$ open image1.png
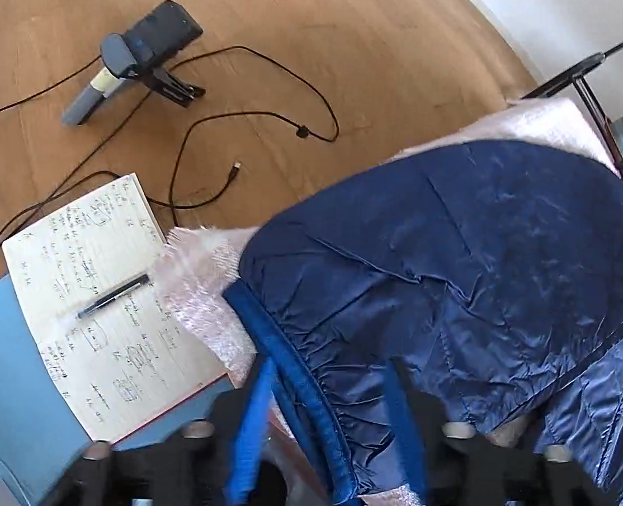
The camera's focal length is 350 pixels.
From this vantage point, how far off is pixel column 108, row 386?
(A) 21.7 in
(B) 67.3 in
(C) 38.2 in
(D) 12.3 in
D
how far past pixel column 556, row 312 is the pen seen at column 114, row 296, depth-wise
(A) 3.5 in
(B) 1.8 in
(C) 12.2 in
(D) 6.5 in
D
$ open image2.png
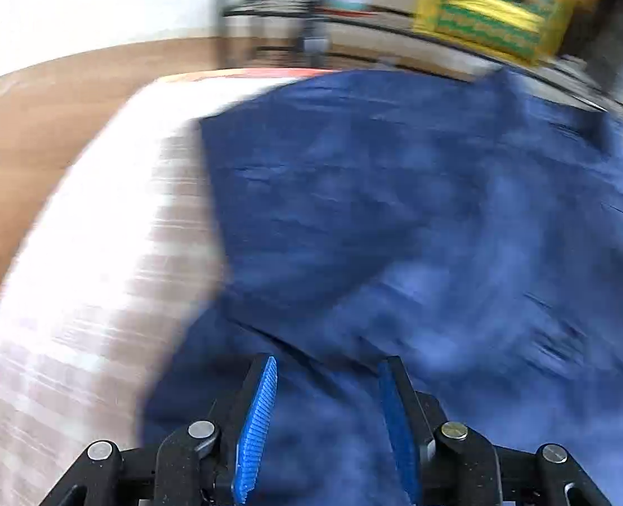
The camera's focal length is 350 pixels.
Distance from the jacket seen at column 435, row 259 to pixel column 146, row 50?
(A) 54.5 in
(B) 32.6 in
A
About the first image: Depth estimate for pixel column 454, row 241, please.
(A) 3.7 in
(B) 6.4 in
B
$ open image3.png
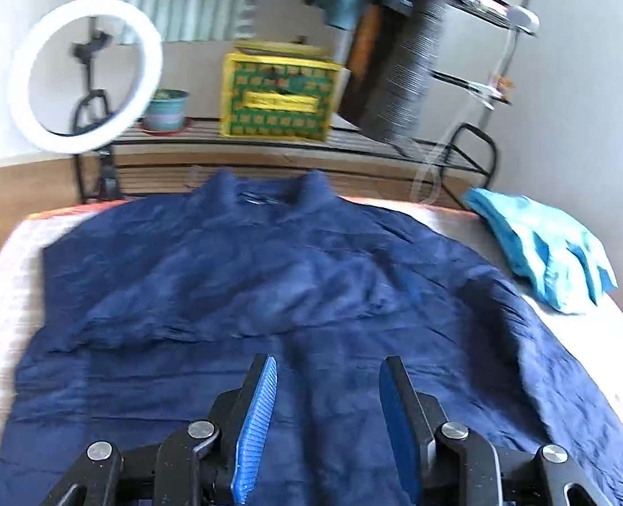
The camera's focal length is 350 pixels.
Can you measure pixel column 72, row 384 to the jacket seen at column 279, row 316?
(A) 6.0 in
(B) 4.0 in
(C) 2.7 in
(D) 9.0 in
D
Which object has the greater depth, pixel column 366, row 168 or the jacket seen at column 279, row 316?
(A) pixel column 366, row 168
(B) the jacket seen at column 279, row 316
A
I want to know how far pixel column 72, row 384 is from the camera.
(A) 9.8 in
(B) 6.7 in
A
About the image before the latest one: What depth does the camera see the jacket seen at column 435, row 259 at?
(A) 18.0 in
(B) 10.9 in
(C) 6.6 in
C
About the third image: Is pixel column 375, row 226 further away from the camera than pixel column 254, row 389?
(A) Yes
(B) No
A
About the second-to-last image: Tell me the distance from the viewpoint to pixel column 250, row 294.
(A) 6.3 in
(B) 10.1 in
A
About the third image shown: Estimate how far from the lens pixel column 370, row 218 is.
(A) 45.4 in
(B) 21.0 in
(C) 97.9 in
B
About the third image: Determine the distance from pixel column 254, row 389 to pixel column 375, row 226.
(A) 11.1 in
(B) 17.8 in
B
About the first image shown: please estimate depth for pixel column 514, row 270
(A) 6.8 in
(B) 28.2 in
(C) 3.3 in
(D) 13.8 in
A
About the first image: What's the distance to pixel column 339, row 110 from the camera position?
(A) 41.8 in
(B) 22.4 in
B
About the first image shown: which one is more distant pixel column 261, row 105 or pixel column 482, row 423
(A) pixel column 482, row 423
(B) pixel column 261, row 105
B
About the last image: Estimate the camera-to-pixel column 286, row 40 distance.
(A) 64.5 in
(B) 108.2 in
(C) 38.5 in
C
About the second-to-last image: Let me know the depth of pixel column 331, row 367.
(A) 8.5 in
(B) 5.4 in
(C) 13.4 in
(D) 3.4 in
B
